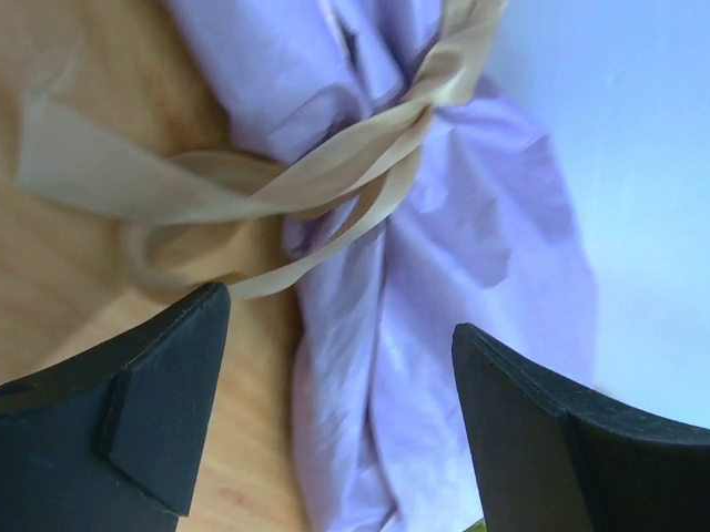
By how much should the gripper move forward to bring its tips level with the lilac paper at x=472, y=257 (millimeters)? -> 42 mm along the approach axis.
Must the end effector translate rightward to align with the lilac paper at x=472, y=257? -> yes
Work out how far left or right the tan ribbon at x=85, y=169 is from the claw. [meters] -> Close to 0.063 m left.
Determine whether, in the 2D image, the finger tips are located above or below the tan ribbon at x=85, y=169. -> The finger tips appear below the tan ribbon at x=85, y=169 in the 2D image.
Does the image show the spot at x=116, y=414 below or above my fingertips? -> The spot at x=116, y=414 appears below the fingertips in the image.
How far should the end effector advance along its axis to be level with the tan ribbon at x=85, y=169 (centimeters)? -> Approximately 1.3 cm.
